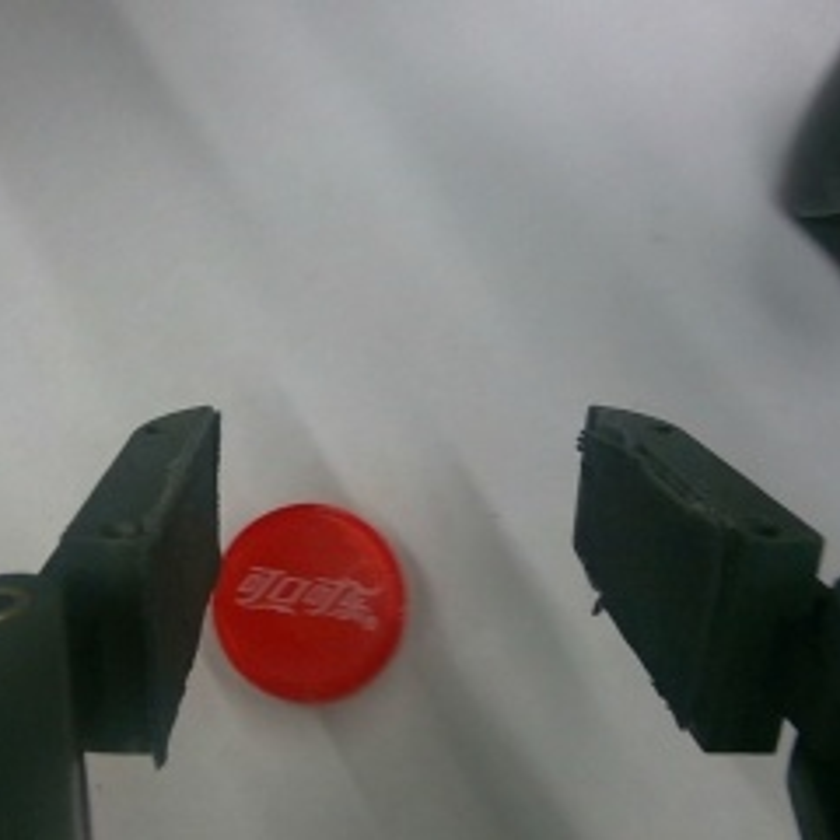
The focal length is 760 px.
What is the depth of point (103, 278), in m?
0.142
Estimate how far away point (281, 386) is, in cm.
13.3
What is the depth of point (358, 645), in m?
0.115
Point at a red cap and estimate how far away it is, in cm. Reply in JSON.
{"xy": [309, 600], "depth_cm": 11.7}
